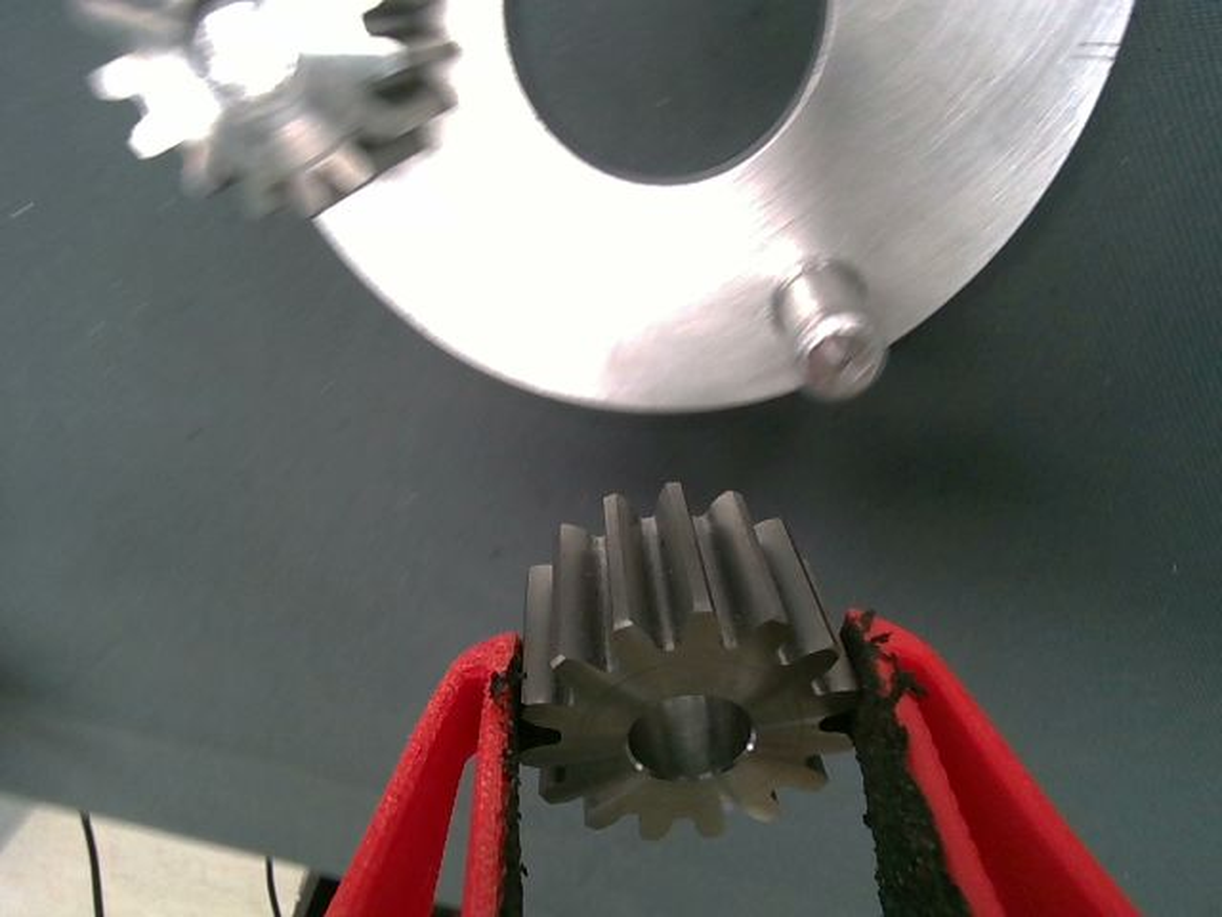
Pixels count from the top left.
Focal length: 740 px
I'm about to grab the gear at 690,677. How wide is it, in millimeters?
37mm or so.
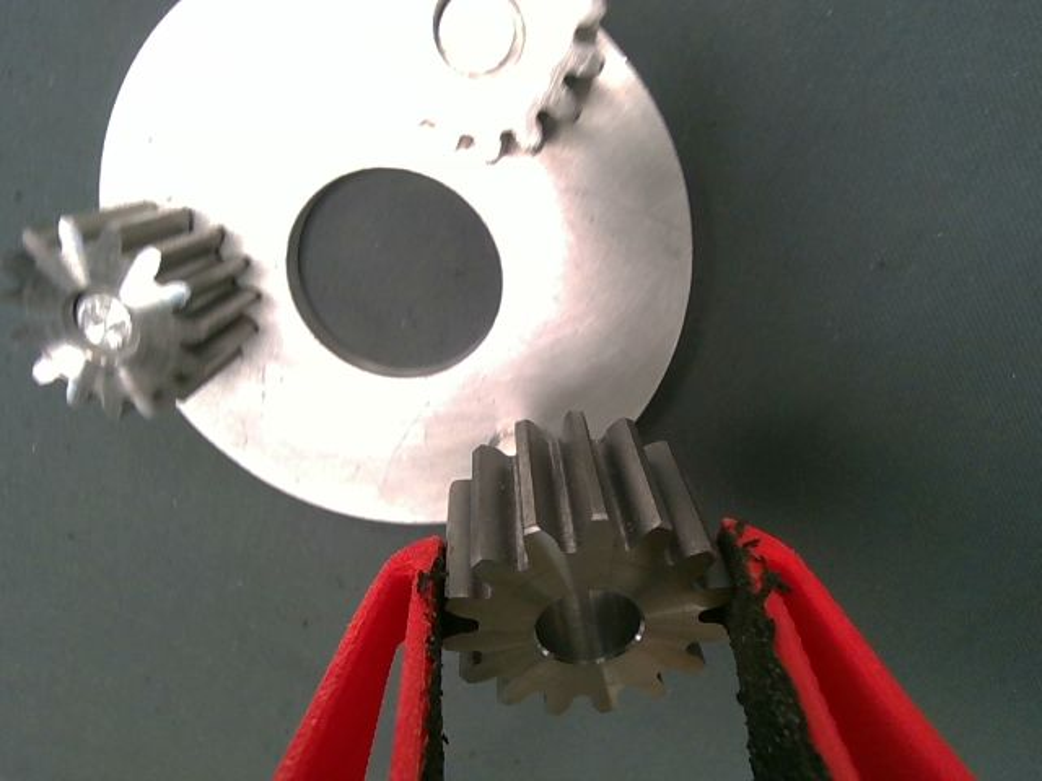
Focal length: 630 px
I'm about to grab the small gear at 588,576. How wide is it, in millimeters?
37mm or so.
